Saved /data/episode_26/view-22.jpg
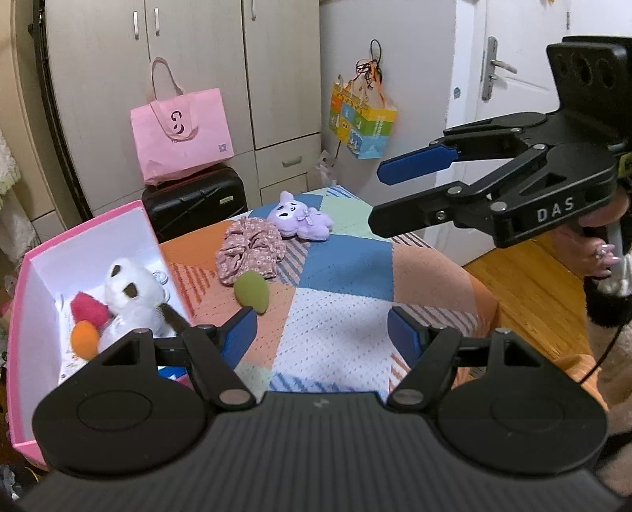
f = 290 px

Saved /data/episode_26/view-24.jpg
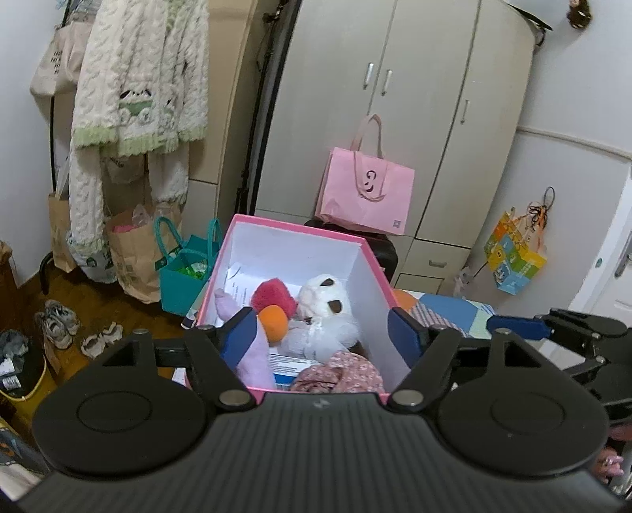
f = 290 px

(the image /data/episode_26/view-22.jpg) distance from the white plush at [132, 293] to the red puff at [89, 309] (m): 0.071
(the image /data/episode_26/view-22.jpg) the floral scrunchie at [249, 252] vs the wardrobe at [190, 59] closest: floral scrunchie
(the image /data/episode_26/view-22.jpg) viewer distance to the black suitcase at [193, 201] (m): 0.875
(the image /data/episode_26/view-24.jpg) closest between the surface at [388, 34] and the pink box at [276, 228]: pink box at [276, 228]
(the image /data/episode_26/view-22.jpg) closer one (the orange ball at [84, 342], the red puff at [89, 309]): orange ball
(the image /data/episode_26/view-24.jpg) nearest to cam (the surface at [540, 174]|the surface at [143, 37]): surface at [143, 37]
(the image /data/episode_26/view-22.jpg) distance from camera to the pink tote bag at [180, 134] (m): 0.831
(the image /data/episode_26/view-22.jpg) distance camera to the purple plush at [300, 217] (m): 0.447
